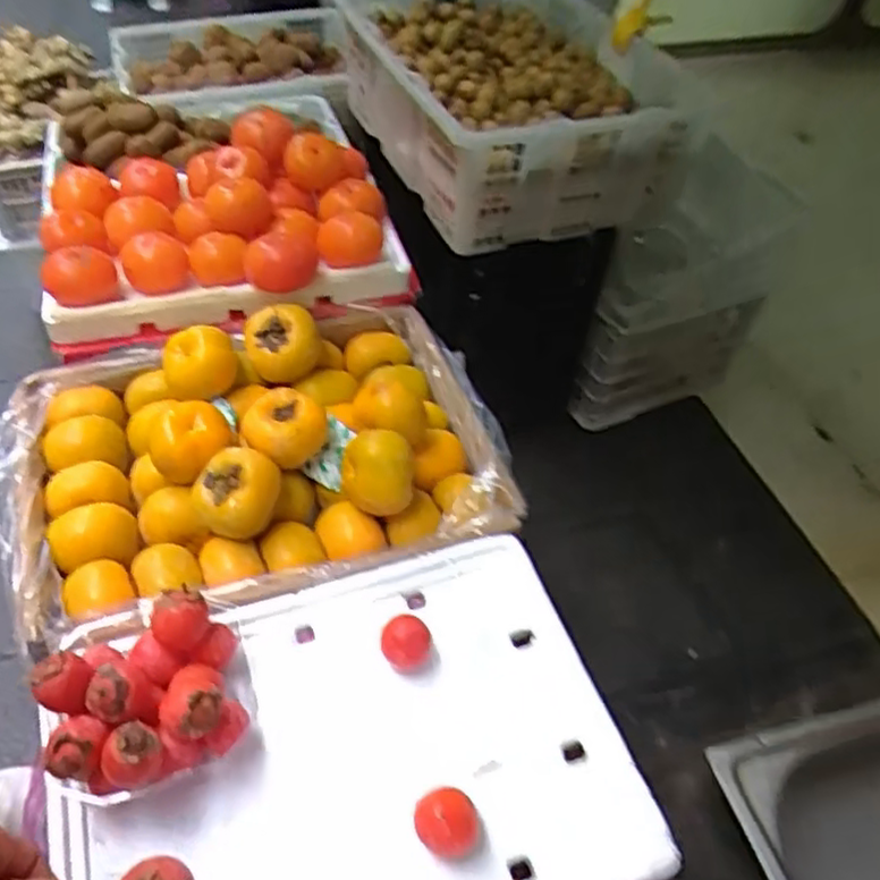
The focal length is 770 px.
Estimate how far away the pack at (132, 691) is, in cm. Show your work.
Edge pixels: (42, 749), (238, 651)
Actual size ≈ 16.6 cm
Apparent size = √((238 - 42)² + (749 - 651)²) = 219 px
Depth = focal length · actual size / apparent size = 770 · 16.6 / 219 = 58.4 cm
